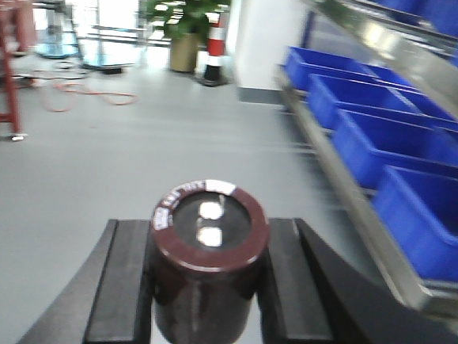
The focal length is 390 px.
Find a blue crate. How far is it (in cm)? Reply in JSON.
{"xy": [414, 203], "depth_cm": 115.9}
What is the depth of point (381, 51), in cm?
138.9
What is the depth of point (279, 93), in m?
2.704
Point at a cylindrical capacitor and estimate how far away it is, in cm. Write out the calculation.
Pixel: (210, 231)
Edges: (153, 261), (259, 261)
Size in pixels = 259 - 153 = 106 px
Actual size: about 2.8 cm
Depth = focal length * actual size / size in pixels = 390 * 2.8 / 106 = 10.3 cm
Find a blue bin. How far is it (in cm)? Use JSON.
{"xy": [327, 105], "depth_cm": 180.3}
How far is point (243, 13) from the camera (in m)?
2.725
